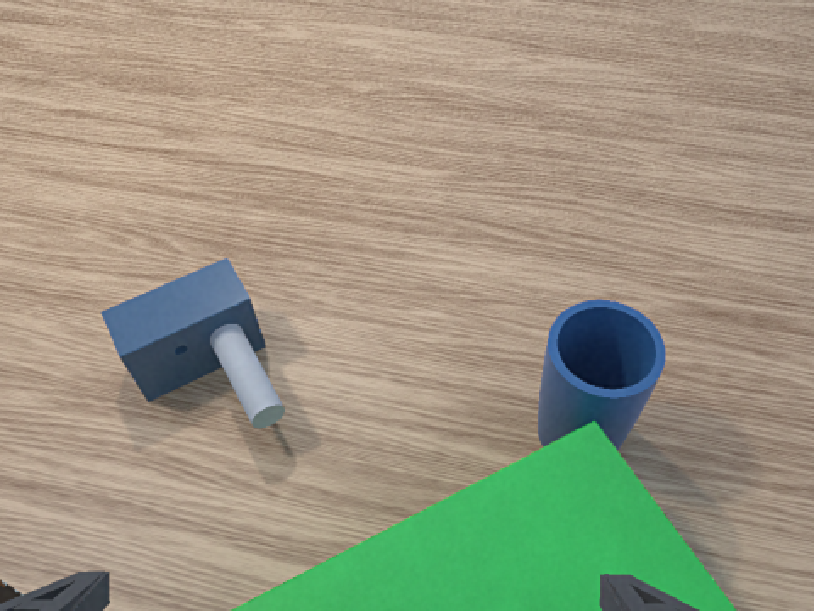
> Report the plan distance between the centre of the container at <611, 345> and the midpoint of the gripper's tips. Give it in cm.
16.5
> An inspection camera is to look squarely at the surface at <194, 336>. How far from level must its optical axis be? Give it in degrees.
0
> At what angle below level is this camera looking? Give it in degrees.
54
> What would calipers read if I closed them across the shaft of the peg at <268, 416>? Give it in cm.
1.7
